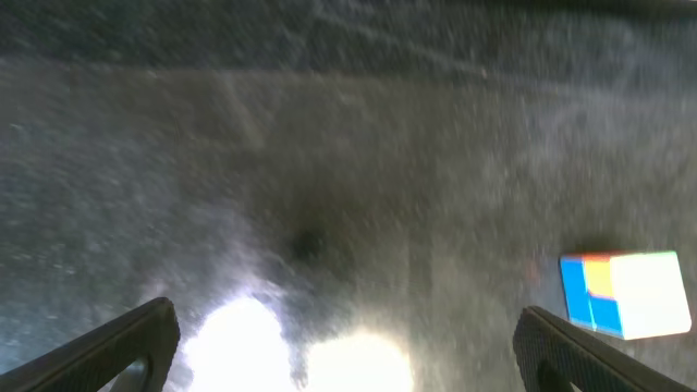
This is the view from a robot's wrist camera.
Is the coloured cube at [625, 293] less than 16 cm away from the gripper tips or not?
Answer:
No
